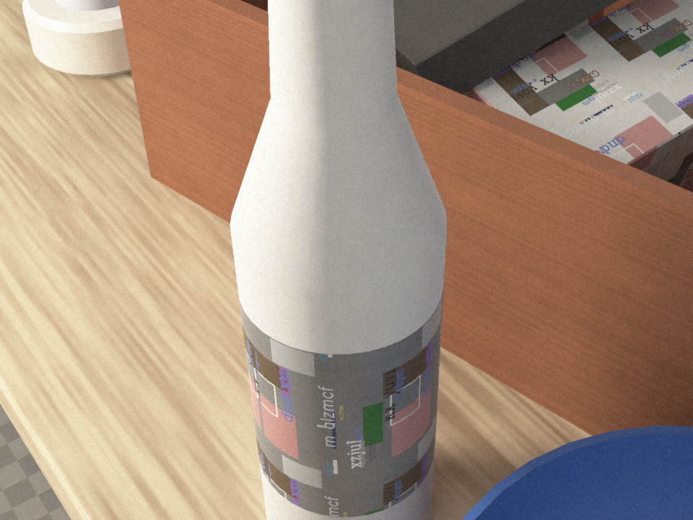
Which is closest to the camera between the point at <440, 230> and the point at <207, 147>?
1. the point at <440, 230>
2. the point at <207, 147>
1

Relative to the point at <644, 412>, how far back does the point at <197, 85> sit?
1. 60 millimetres
2. 86 millimetres
2

Taking depth into account, what's the distance between the point at <567, 370> and the point at <440, 230>?
1. 137 millimetres
2. 234 millimetres
3. 398 millimetres
4. 679 millimetres
1

Q: distance between the point at <461, 422> and the point at <644, 412>?
1. 71 millimetres
2. 46 millimetres
3. 111 millimetres
1

distance from the point at <207, 147> to the point at <103, 138>?
1. 105 millimetres
2. 207 millimetres
1

Please determine whether the point at <567, 370> is closer to the camera than the point at <103, 138>.
1. Yes
2. No
1

